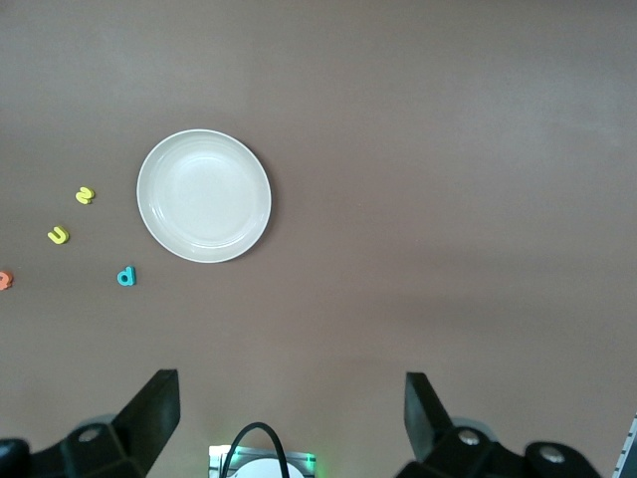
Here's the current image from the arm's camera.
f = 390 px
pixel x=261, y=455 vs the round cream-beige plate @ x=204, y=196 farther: pixel x=261, y=455
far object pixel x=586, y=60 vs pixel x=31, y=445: pixel x=31, y=445
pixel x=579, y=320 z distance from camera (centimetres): 65.0
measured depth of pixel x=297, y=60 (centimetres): 54.9
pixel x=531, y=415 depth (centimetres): 69.4
